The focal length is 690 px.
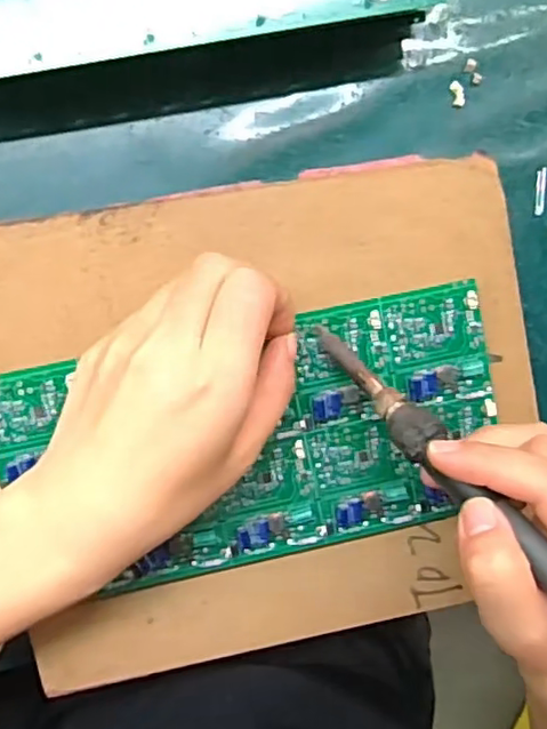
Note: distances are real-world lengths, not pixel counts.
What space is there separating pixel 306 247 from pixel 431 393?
8.7 cm

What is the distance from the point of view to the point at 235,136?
12.94 inches

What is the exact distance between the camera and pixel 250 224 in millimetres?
317

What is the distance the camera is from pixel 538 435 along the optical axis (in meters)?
0.25

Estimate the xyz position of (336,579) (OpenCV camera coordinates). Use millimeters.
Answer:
(31, 108, 335)

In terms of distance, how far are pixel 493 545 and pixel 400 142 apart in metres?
0.20

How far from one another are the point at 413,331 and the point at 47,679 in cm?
23.7

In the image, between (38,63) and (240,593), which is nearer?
(38,63)

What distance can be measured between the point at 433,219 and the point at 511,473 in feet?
0.44

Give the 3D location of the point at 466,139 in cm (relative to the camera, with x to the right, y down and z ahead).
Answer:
(9.3, -10.7, 33.5)

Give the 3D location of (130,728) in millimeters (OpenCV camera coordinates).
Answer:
(-89, 227, 420)

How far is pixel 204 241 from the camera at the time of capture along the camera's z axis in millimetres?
317

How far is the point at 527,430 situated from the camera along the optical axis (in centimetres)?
26.2

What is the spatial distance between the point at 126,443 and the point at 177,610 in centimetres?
13.0

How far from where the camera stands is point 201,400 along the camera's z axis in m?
0.24

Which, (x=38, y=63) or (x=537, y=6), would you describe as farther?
(x=537, y=6)

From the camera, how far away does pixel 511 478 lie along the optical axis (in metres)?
0.23

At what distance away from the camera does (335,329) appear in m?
0.31

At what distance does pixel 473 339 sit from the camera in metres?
0.31

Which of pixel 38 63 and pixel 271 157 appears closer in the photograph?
pixel 38 63

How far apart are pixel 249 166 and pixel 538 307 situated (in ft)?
0.52
